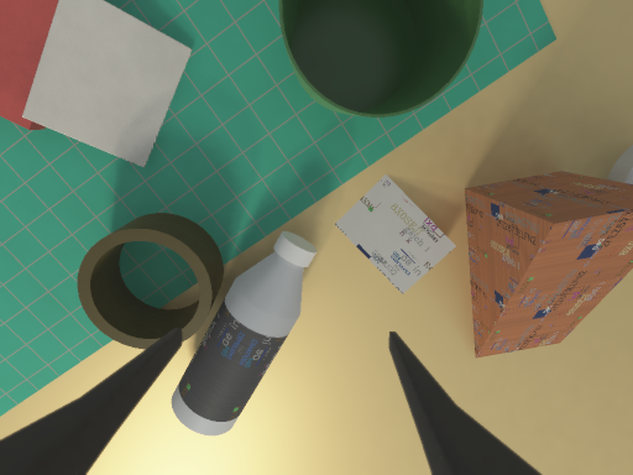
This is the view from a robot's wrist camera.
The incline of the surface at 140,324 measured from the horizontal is 90 deg.
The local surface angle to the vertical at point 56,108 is 77 deg.
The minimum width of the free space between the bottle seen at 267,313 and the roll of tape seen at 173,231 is 6 millimetres.
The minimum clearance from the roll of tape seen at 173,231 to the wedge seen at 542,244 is 206 millimetres.
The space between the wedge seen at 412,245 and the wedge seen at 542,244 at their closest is 18 millimetres.
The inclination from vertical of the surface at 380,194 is 75 deg.
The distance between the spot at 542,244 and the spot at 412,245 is 106 millimetres.
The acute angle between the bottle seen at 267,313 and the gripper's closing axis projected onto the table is 61 deg.
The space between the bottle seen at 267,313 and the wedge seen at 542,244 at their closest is 128 millimetres.
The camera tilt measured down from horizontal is 73 deg.
